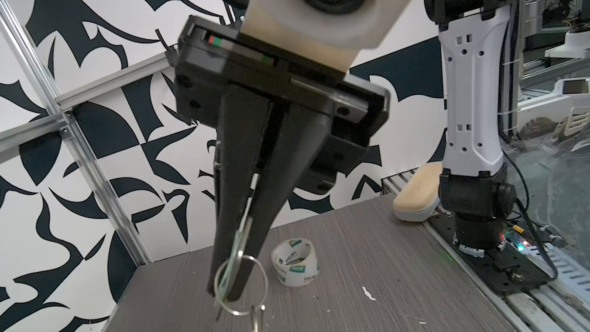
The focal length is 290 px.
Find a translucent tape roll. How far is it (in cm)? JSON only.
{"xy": [294, 254], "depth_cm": 60.8}
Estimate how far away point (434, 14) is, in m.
0.37
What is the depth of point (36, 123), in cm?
62.6
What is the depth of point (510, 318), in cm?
38.6
